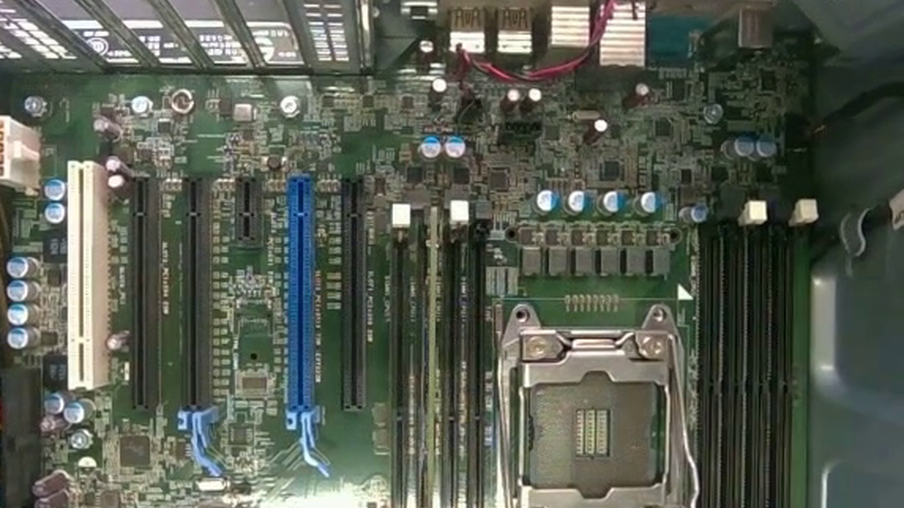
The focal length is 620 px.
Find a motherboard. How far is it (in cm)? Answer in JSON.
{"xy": [330, 308], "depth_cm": 24.7}
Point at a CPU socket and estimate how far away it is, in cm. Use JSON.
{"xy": [593, 439], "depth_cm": 24.7}
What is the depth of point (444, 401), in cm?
24.7
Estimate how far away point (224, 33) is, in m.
0.211
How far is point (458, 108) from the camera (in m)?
0.239
